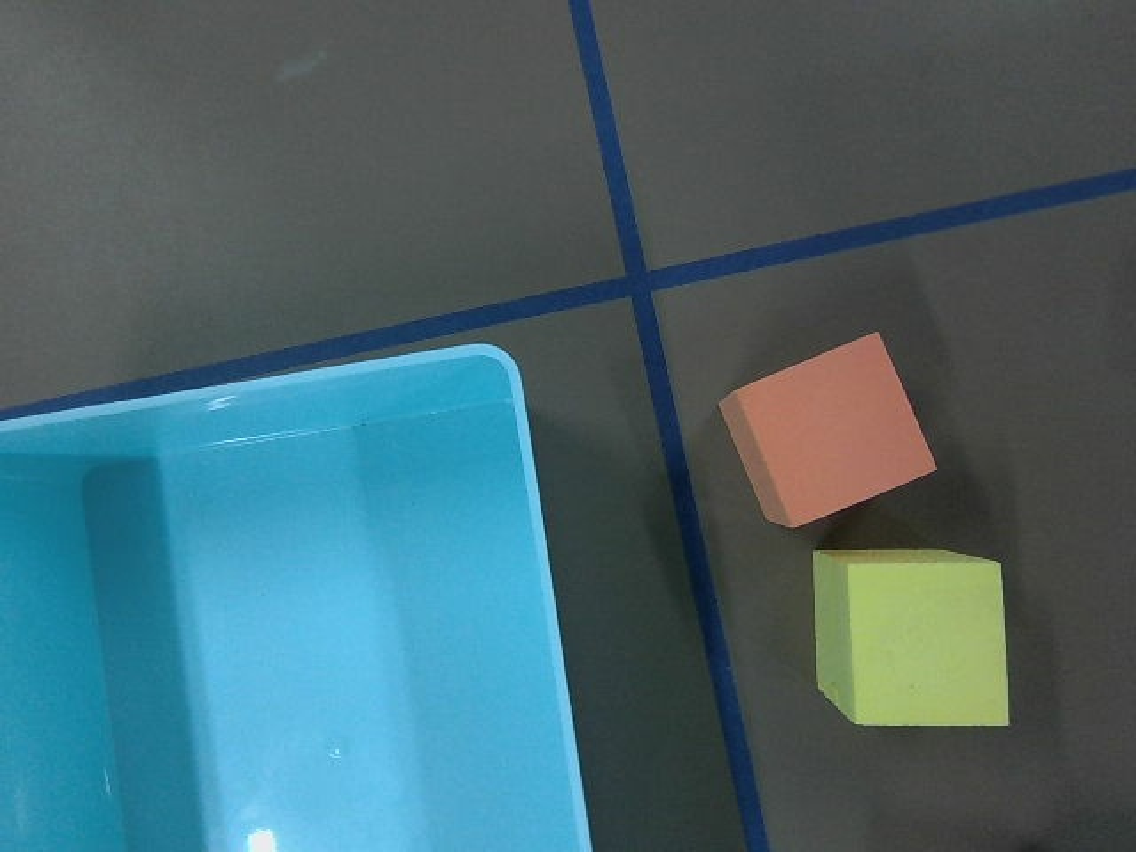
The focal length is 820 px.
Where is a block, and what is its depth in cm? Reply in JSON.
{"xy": [826, 433], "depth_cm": 33.7}
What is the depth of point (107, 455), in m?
0.387
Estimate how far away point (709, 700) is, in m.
0.391
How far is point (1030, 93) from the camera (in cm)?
39.4
